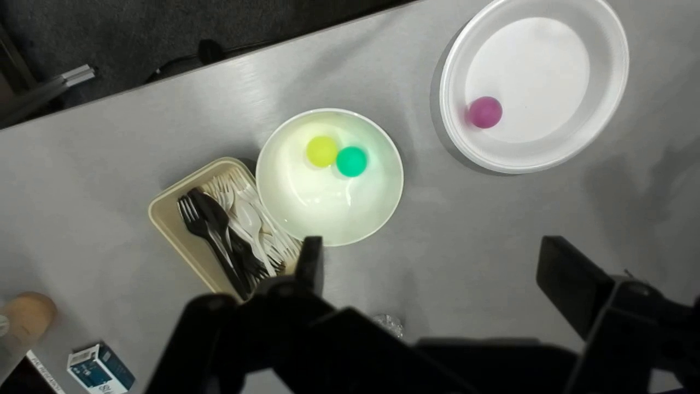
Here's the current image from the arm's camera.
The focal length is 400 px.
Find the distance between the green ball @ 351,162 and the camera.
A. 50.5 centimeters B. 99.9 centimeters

A

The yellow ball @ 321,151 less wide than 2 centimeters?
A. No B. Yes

A

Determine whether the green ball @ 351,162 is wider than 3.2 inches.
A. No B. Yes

A

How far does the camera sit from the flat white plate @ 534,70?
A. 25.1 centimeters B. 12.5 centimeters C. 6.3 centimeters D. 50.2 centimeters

D

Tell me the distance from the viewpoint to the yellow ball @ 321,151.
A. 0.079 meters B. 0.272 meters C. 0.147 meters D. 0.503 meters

D

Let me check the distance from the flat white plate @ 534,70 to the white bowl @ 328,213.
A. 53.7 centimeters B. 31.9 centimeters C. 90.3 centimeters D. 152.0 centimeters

B

